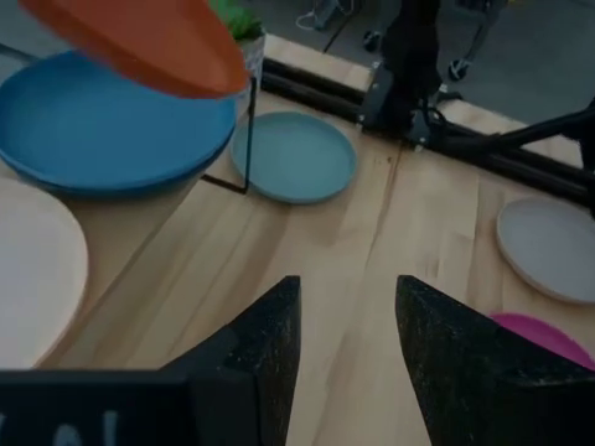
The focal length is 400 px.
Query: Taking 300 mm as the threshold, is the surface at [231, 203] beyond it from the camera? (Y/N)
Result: Y
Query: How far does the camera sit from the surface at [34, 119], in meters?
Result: 0.337 m
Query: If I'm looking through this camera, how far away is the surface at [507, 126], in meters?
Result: 0.774 m
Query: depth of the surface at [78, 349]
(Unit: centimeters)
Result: 40.6 cm
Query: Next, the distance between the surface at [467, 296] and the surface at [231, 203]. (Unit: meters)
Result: 0.339 m
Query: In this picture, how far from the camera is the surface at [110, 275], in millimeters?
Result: 299 mm
